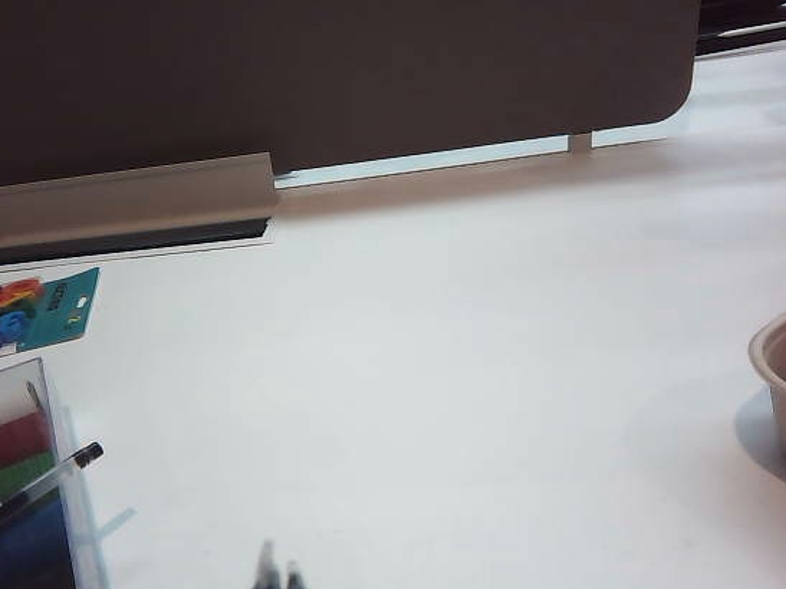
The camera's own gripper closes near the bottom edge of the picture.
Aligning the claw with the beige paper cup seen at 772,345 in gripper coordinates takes 8 inches to the right and 3 inches down.
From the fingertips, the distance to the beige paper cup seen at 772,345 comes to 11 inches.
